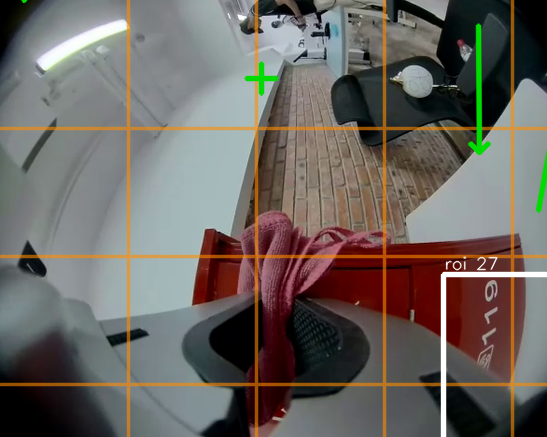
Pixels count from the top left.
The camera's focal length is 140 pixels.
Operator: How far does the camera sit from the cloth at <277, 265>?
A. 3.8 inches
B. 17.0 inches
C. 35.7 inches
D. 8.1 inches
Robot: A
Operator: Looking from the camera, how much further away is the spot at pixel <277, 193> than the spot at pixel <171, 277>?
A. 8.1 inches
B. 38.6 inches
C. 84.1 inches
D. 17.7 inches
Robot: A
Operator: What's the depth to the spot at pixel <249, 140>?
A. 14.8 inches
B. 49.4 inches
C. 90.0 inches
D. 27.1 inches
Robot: D
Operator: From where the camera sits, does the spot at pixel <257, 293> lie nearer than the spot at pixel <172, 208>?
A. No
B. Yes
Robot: B
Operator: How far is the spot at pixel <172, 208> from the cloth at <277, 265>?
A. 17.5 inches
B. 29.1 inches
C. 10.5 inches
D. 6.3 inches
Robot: B
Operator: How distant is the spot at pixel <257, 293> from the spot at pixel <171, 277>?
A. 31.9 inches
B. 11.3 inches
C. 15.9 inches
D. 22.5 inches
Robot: D
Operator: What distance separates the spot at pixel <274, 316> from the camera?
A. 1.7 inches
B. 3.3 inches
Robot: B
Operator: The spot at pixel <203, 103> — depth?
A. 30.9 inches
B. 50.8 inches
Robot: B
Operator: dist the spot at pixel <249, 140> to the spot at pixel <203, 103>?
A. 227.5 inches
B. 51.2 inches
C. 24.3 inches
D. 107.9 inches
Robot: B
